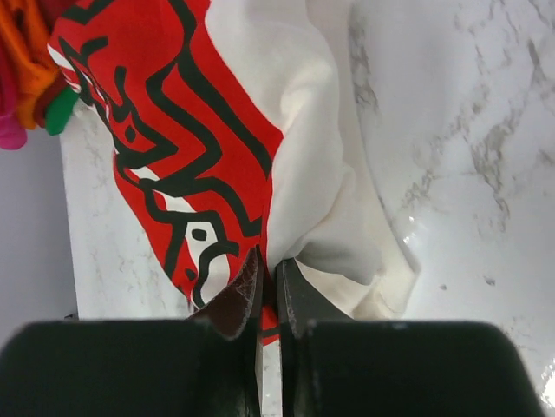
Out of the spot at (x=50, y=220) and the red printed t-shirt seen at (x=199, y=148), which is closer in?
It's the red printed t-shirt seen at (x=199, y=148).
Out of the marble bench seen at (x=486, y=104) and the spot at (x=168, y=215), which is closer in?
It's the marble bench seen at (x=486, y=104).
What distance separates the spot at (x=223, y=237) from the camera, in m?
The spot at (x=223, y=237) sits about 0.176 m away.
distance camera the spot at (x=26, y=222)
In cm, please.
The camera is 53.2 cm from the spot at (x=26, y=222).
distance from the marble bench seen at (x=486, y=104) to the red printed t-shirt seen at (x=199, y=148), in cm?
It's about 13.4 cm.
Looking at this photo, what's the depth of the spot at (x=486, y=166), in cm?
It's about 15.7 cm away.
